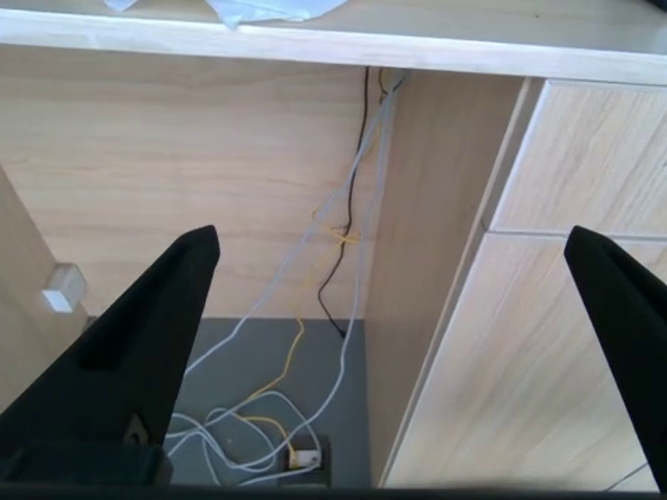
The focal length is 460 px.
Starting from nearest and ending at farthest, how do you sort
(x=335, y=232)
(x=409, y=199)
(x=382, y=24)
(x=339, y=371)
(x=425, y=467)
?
(x=382, y=24), (x=409, y=199), (x=425, y=467), (x=335, y=232), (x=339, y=371)

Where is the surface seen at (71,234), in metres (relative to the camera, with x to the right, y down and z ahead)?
(-0.558, -0.033, 1.003)

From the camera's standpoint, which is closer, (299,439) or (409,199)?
(409,199)

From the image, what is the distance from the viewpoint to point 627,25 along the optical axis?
289mm

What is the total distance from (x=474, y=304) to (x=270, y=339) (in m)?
0.80

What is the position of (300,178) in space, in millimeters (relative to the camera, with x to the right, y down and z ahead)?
(-63, -135, 883)

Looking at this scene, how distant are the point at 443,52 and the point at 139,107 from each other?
0.66 metres

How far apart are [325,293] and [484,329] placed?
683 mm

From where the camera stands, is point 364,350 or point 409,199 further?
point 364,350

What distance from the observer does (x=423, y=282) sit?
0.55m

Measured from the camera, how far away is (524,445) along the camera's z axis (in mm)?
663

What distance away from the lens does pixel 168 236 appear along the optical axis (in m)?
1.01

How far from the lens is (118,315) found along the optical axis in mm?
93

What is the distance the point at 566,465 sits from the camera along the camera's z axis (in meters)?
0.73

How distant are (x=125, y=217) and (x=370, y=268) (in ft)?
1.73

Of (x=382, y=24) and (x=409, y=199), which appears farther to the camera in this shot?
(x=409, y=199)

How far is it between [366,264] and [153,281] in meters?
0.94

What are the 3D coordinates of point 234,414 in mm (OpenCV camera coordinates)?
(-223, 371, 1029)

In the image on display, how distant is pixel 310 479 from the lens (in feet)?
3.13

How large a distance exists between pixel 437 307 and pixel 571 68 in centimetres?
27.1

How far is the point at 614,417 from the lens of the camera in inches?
23.85

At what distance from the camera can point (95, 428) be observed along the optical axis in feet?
0.25

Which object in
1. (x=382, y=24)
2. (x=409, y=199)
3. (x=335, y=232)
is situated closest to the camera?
(x=382, y=24)
